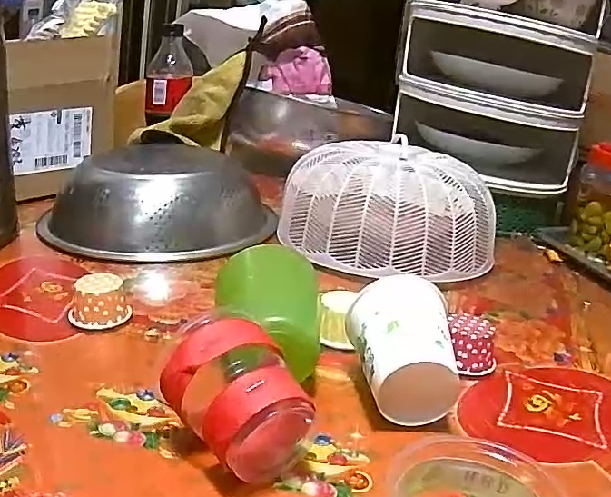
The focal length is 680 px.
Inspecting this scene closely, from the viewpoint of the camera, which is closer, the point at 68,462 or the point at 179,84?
the point at 68,462

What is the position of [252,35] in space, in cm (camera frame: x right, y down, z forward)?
(-7.1, -29.4, 89.3)

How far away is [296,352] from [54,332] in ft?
0.663

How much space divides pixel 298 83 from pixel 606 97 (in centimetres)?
58.1

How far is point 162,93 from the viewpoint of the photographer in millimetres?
877

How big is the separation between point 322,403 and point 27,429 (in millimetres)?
192

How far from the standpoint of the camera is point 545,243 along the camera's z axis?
30.71 inches

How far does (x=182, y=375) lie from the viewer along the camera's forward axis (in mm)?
353

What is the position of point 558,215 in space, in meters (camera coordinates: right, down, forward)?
(0.324, -0.054, 0.837)

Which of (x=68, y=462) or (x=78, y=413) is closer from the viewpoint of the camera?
(x=68, y=462)

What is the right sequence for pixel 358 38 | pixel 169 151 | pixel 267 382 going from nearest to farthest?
pixel 267 382
pixel 169 151
pixel 358 38

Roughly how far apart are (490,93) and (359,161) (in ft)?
0.828

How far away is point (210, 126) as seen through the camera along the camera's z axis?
86.6 centimetres

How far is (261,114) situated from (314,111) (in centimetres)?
7.3

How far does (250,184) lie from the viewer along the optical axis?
0.742 m

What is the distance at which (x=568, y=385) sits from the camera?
0.496 meters

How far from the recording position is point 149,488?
0.344m

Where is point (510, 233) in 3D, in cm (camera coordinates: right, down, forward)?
(25.2, -2.5, 81.7)

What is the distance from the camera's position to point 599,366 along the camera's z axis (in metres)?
0.536

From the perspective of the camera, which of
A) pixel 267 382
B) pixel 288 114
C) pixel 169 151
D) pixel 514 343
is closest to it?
pixel 267 382

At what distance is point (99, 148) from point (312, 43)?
1.030ft

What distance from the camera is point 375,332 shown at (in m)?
0.427

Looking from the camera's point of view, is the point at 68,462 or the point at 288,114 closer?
the point at 68,462
